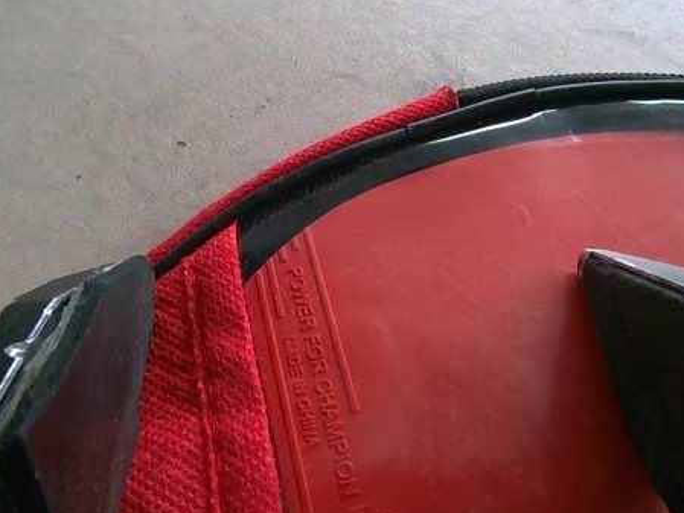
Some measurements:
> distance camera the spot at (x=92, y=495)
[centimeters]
6.8
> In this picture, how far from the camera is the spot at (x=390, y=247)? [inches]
4.2
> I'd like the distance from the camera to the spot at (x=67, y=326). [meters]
0.068
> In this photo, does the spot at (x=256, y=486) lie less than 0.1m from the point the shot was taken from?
yes
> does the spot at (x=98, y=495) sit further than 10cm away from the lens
no
